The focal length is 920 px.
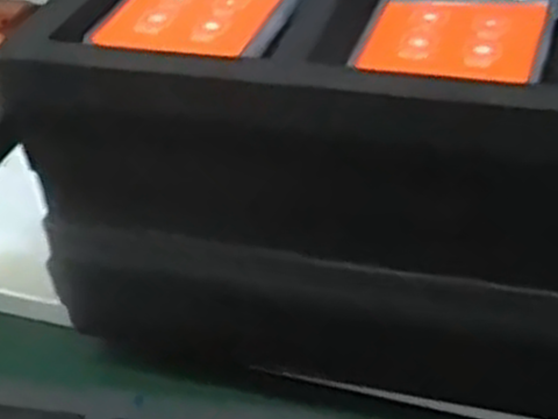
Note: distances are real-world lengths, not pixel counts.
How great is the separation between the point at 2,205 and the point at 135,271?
194mm

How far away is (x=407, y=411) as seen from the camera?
1.627 ft

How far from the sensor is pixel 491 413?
1.563 feet

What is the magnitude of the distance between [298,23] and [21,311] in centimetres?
27.3

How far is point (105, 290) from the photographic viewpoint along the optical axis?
504mm

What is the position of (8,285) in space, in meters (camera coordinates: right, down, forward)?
(-0.173, 0.049, 0.578)

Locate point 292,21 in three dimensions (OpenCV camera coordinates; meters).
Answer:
(0.005, -0.083, 0.424)

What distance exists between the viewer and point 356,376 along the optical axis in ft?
1.604

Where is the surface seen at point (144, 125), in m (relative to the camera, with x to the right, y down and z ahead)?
(-0.059, -0.036, 0.408)

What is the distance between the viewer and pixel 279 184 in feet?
1.389

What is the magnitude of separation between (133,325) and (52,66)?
17.7cm

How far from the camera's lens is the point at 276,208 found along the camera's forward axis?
433mm

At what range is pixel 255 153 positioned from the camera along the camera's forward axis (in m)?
0.413

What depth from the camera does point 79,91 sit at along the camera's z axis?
401mm

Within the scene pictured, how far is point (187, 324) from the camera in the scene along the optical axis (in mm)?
507
